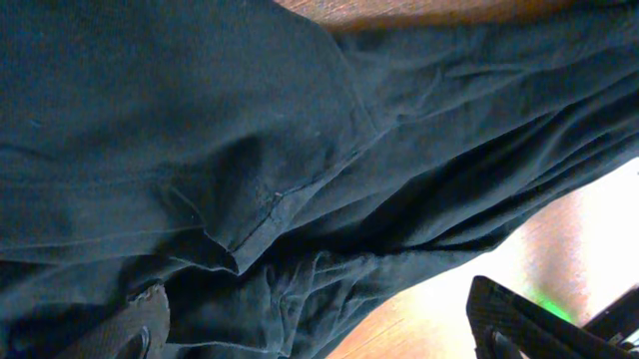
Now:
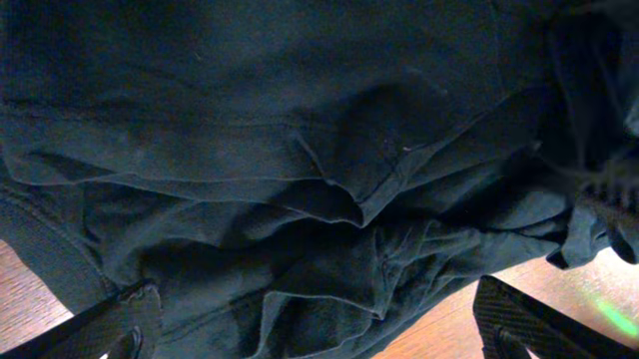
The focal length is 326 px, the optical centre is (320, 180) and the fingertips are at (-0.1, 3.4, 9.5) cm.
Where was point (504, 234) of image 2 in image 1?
[405, 254]
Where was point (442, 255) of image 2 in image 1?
[347, 281]
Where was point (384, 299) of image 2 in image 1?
[284, 336]
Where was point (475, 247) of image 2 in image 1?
[375, 271]
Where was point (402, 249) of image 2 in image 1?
[294, 285]
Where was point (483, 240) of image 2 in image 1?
[380, 264]
